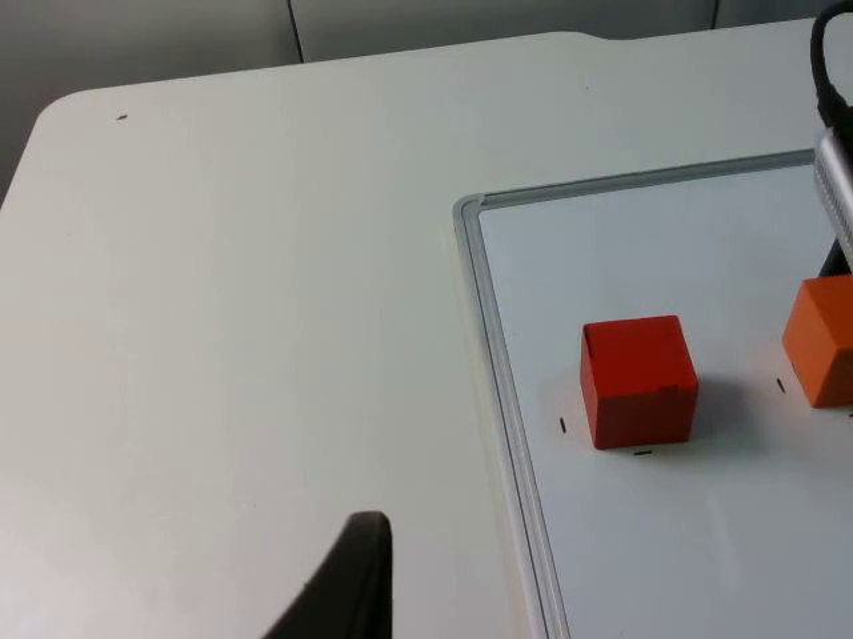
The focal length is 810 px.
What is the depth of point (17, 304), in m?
0.571
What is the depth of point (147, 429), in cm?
48.9
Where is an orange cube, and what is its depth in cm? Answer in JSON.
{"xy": [823, 341], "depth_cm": 43.0}
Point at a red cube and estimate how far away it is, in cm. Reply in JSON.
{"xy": [639, 381], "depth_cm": 41.0}
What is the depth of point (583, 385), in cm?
46.4
